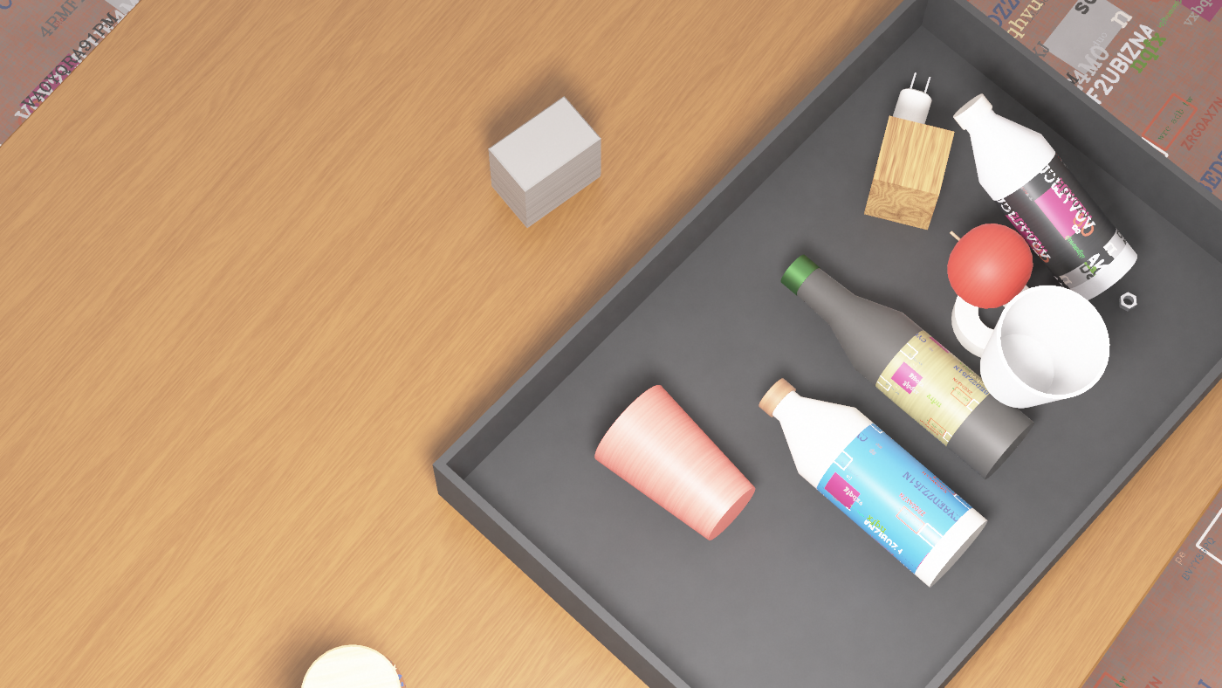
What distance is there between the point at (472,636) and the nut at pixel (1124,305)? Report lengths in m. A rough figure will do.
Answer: ~0.6 m.
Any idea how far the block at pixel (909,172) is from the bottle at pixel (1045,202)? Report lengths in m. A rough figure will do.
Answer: ~0.1 m.
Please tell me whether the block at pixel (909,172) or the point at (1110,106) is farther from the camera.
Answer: The point at (1110,106).
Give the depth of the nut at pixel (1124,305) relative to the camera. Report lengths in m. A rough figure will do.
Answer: ~1.9 m.
